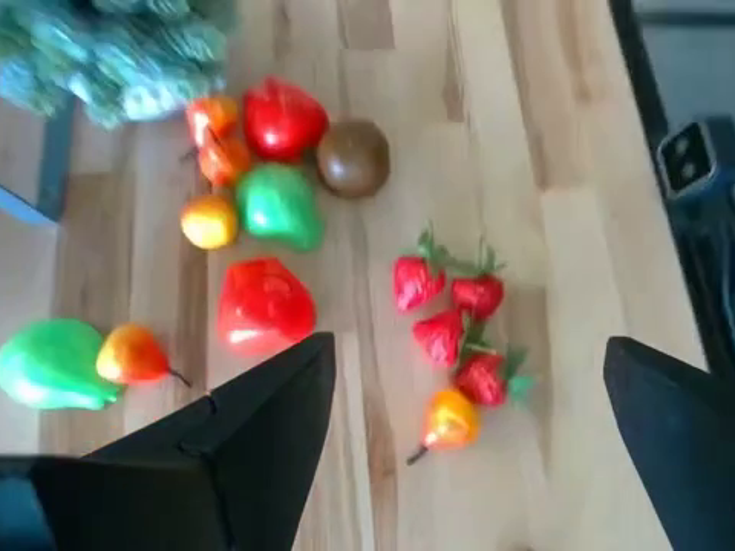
A vertical partition drawn in the image halfway between the green pear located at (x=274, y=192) and the red fruit located at (x=438, y=331) splits the picture in two. Which part holds the green pear: left or right?
(A) right
(B) left
(B) left
Suppose someone nudged the green pear farther from the gripper. In the camera's view, would it shift left or right?
(A) right
(B) left
(B) left
Which is nearer to bumping into the bottom border of the picture: the red fruit located at (x=438, y=331) or the green pear?
(A) the red fruit
(B) the green pear
(A) the red fruit
